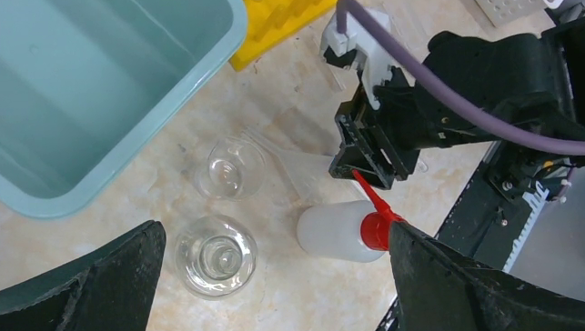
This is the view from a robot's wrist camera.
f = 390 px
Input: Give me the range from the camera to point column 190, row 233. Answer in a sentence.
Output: Looking through the camera, point column 190, row 233 is about 398 millimetres away.
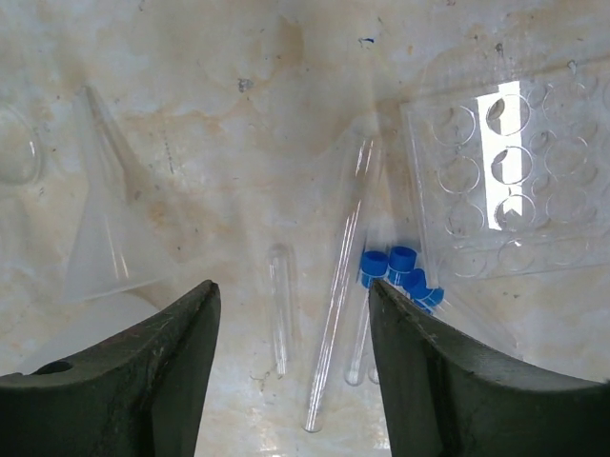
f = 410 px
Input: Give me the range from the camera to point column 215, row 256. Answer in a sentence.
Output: Looking through the camera, point column 215, row 256 is about 230 millimetres away.
